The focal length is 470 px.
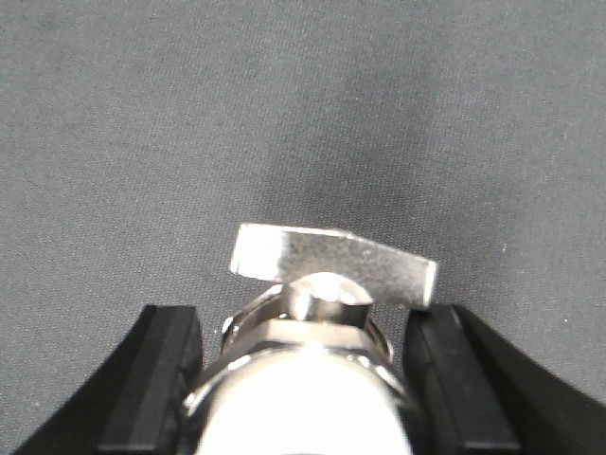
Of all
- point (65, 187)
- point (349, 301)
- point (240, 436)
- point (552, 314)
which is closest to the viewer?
point (240, 436)

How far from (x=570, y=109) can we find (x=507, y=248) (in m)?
0.10

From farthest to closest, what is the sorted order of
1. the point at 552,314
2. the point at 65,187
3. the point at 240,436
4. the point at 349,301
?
the point at 65,187, the point at 552,314, the point at 349,301, the point at 240,436

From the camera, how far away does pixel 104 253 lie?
0.29 m

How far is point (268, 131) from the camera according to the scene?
0.29 m

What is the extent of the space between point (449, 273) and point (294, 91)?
14.7 centimetres

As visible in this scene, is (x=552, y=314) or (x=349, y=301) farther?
(x=552, y=314)

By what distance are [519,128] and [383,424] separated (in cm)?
25.5

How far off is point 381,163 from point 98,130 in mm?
180

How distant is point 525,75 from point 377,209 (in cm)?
12.5

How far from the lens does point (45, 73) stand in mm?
310

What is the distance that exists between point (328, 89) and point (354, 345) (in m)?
0.23

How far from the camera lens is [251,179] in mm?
290

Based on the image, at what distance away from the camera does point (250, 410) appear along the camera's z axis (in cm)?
7.7

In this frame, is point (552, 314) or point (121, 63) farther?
point (121, 63)

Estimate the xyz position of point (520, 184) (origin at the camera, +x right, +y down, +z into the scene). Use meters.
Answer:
(0.129, -0.016, 0.279)

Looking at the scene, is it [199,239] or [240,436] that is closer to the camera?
[240,436]

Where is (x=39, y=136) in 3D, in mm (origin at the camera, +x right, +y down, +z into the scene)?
(-168, -49, 302)

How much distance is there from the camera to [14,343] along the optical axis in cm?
27.9

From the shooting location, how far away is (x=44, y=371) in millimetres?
275

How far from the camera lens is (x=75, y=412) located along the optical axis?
7.8 cm

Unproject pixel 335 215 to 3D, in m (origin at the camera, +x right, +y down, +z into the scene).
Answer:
(0.020, 0.002, 0.283)

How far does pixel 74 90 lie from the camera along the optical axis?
30.6cm
